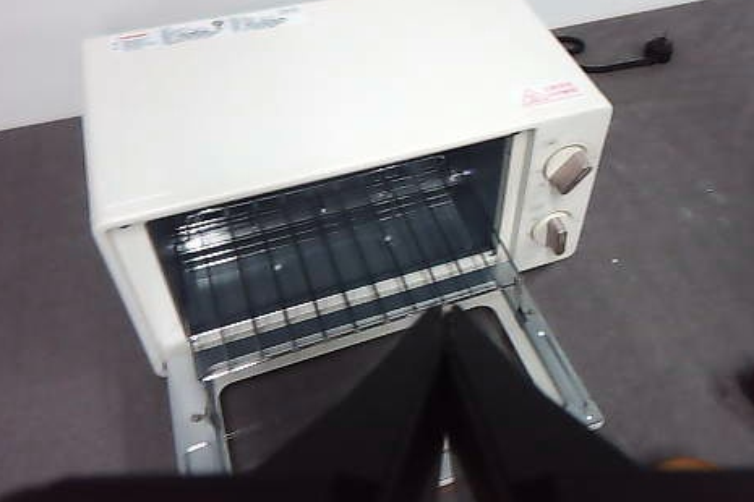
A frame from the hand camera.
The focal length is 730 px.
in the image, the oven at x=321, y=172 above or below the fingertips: Above.
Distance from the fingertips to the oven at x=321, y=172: 367 millimetres.
